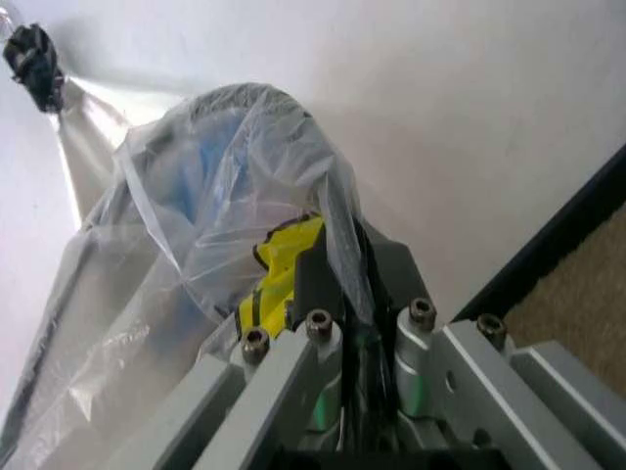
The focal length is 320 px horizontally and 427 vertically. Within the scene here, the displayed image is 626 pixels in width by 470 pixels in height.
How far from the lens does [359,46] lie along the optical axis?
351 millimetres

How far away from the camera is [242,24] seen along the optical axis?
34.3cm

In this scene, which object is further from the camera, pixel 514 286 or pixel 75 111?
pixel 514 286

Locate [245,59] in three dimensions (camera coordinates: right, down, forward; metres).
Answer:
(-0.070, -0.148, 0.353)

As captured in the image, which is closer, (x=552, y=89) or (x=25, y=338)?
(x=552, y=89)

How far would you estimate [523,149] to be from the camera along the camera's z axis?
0.39 metres

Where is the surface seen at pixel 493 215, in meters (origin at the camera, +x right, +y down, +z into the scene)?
(0.243, -0.021, 0.415)

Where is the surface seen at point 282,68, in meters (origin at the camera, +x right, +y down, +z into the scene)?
(-0.030, -0.142, 0.356)

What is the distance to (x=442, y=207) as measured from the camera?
0.41 metres

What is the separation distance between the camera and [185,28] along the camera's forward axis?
344 mm

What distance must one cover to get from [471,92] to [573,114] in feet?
0.43

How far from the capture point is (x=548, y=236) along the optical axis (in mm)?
419

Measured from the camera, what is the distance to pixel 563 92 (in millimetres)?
369

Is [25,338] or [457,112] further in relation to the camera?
[25,338]

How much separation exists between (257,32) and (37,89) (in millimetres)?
237

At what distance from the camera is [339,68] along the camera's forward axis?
1.172 feet

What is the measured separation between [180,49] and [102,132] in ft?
0.39

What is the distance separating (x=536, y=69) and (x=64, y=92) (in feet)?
1.74

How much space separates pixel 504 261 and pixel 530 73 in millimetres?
183

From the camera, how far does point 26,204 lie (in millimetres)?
401

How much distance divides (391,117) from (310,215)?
0.27 meters
